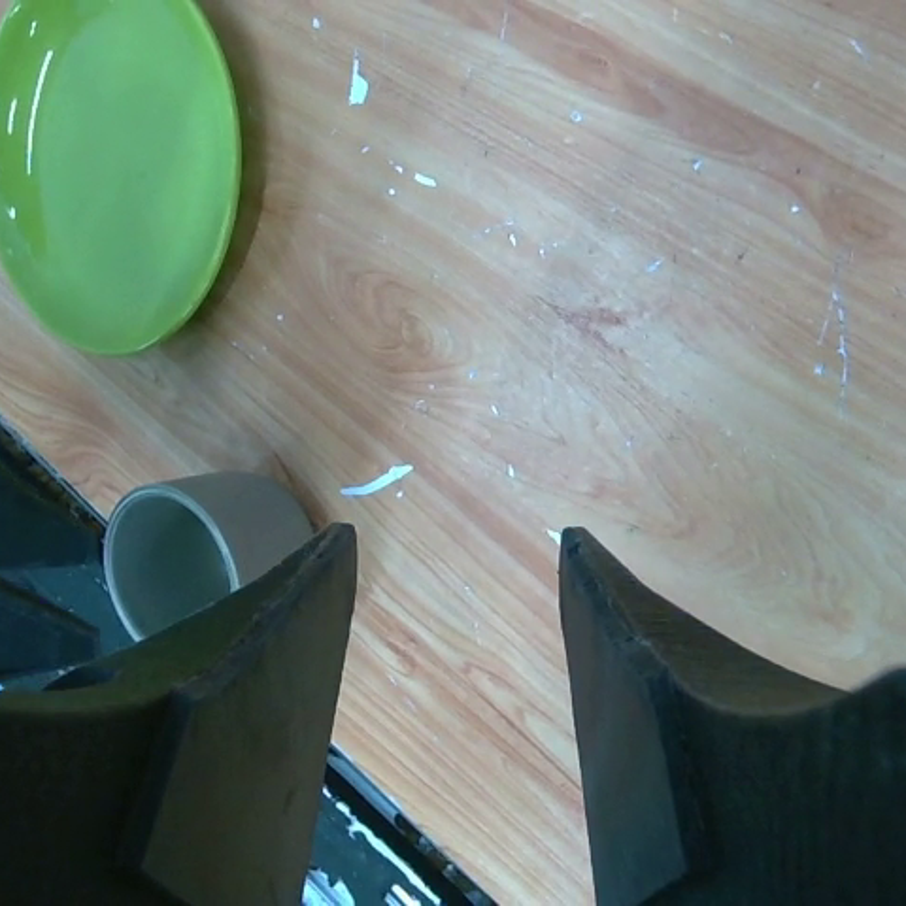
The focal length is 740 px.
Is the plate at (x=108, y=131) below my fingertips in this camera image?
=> No.
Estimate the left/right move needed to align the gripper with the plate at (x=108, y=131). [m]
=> 0.147m to the left, approximately.
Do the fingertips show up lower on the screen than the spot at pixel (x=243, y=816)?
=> No.
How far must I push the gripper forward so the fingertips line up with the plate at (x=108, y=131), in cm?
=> 20.6cm.
